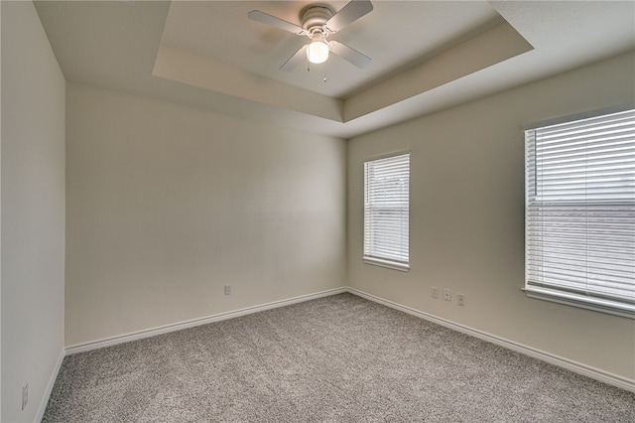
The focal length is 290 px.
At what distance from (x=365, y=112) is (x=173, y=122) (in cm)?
215

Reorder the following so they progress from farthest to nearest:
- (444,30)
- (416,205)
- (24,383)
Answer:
(416,205)
(444,30)
(24,383)

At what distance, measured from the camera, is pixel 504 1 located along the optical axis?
64.2 inches

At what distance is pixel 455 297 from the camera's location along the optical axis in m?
3.12

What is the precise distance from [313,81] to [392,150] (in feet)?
4.54

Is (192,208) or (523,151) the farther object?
(192,208)

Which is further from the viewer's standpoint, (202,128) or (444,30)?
(202,128)

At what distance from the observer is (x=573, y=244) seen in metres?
2.36

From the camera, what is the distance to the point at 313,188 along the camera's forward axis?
419 cm

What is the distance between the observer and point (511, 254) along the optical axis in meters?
2.69

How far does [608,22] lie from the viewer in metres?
1.78

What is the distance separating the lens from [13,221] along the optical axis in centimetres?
140

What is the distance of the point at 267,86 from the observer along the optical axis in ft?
10.1

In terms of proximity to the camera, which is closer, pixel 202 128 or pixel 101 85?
pixel 101 85

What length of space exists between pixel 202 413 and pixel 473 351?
232 cm

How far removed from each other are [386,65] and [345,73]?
42 centimetres

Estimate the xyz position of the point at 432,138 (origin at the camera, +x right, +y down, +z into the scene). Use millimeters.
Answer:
(1341, -854, 3344)

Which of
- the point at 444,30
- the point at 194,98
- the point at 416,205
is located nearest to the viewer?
the point at 444,30

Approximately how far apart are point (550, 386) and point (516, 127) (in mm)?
2143

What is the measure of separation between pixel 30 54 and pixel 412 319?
3943 mm

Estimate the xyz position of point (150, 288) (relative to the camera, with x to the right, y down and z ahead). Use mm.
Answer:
(-1713, 788, 2928)

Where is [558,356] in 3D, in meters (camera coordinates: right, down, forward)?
(2.02, 1.22, 2.39)

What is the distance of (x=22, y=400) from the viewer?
4.88 feet
